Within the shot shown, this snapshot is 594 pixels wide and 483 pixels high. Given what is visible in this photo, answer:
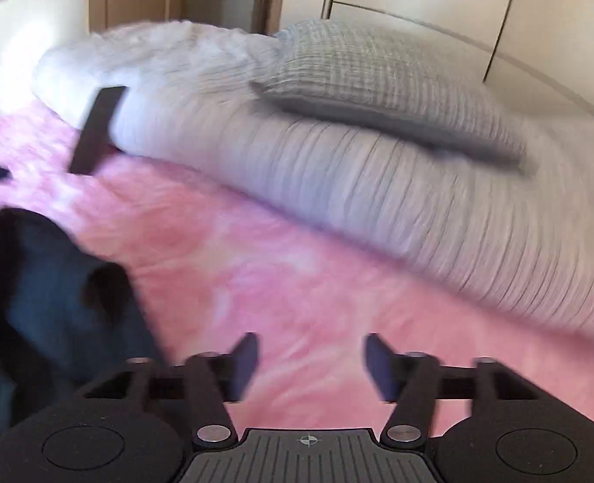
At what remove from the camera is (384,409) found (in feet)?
0.73

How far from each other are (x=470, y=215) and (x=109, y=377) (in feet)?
1.01

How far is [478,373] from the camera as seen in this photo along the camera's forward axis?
7.8cm

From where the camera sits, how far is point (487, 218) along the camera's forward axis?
0.915 ft

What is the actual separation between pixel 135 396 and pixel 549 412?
10.1 cm

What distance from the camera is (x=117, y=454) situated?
0.04 m

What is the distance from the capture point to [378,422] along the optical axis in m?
0.21

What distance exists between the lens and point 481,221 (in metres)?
0.28

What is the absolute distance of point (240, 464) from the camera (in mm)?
47

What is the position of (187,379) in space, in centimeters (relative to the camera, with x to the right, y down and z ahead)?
(-2.9, 3.6, 7.8)

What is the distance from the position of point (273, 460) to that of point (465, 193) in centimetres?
30.1

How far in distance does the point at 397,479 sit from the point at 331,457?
0.01m

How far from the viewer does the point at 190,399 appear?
6.8 cm

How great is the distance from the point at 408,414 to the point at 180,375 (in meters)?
0.06

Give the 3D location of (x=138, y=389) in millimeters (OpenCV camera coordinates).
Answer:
(-41, 37, 70)

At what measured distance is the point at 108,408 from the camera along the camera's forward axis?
58mm

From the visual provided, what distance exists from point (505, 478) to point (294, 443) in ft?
0.14

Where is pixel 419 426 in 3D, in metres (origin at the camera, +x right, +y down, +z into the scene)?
(0.026, 0.038, 0.057)
